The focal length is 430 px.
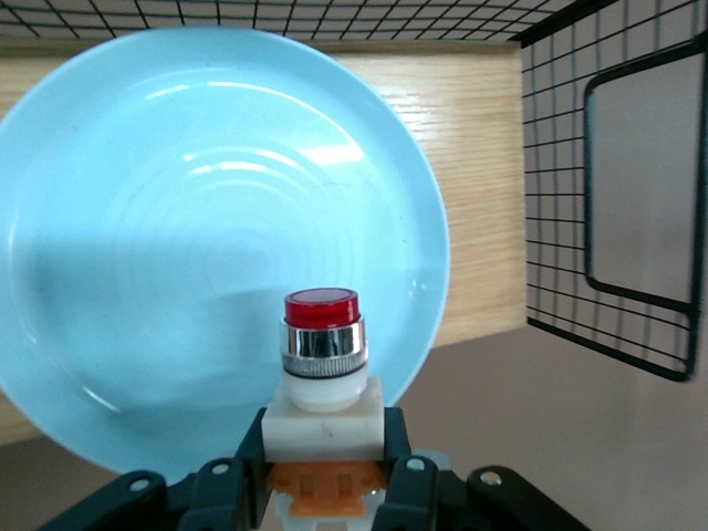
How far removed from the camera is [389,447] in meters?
0.129

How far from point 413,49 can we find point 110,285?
0.681ft

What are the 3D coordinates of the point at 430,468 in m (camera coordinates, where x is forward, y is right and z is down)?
(0.115, 0.020, 0.053)

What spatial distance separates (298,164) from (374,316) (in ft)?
0.302

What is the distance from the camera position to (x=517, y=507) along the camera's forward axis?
0.097m

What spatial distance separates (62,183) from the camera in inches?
6.96

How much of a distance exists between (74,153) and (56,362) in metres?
0.089

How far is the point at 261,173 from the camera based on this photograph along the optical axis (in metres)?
0.208

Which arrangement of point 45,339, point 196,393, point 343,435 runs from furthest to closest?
point 196,393 → point 45,339 → point 343,435

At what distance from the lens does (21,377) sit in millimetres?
169

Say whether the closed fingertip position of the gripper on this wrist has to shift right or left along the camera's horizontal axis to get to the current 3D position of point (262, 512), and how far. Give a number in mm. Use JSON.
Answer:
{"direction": "left", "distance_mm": 19}

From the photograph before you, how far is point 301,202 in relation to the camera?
218 mm

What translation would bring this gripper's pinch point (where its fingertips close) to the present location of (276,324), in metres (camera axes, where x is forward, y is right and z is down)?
(0.059, -0.032, -0.034)

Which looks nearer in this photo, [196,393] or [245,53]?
[245,53]

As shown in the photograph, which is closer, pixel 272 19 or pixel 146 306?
pixel 146 306

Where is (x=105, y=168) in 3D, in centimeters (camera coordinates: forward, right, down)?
(18.3, -10.8, -4.4)

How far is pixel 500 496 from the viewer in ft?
0.330

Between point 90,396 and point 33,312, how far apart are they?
44 mm

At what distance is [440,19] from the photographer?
0.247m

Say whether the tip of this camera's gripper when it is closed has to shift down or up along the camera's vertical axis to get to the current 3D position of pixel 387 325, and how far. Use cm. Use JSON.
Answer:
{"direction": "up", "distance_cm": 3.1}

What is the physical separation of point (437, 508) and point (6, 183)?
0.188 metres

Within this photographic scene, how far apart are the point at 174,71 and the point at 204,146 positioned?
0.033m

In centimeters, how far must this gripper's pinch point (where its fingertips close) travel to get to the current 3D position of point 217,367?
8.0

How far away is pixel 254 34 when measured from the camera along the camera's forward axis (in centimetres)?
17.6

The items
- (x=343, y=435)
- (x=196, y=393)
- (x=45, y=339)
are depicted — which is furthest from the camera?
(x=196, y=393)

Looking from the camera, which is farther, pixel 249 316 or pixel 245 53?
pixel 249 316

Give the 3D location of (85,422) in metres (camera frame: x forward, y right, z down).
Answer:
(0.183, -0.117, 0.065)
